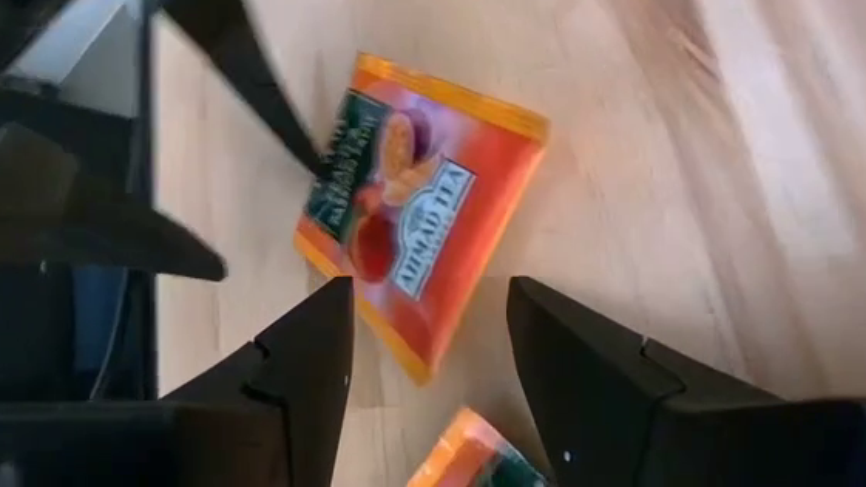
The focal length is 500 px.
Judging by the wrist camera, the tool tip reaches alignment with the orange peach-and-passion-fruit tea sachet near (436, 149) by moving up.
